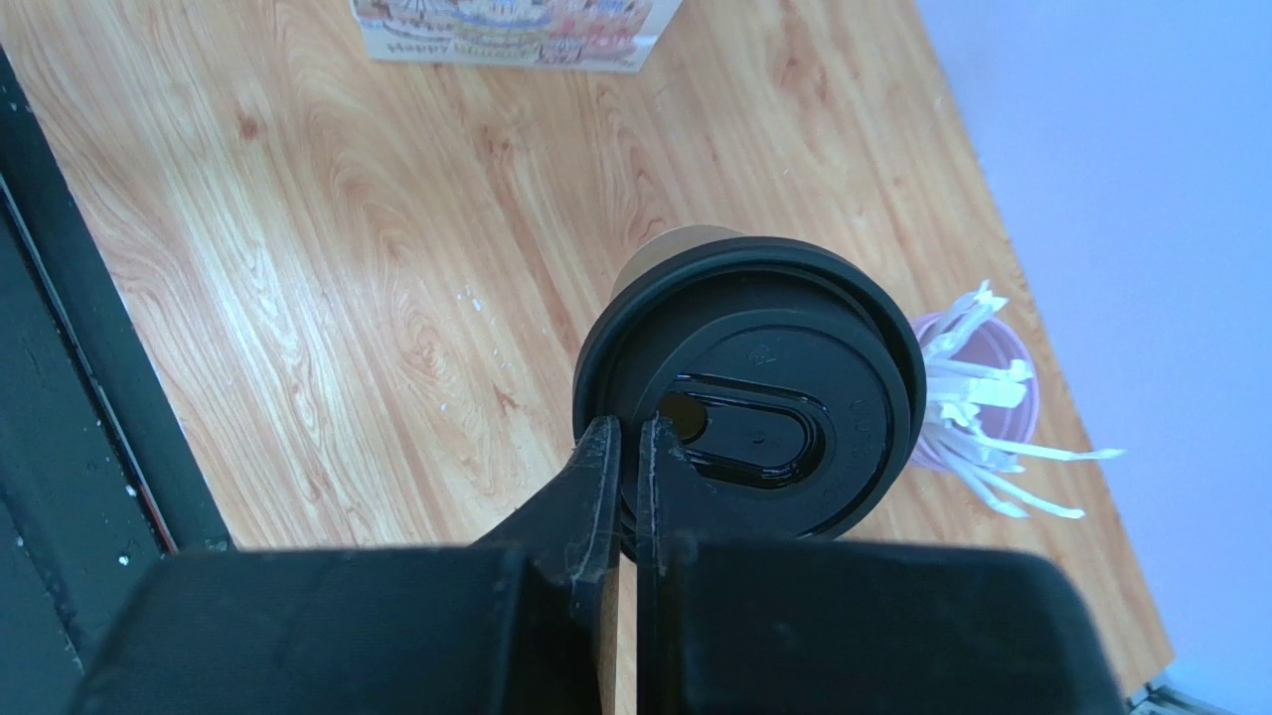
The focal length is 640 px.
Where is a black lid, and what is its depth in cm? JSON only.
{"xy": [752, 341], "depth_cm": 14.1}
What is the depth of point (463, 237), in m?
0.48
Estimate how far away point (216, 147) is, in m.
0.44
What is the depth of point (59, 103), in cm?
41.8
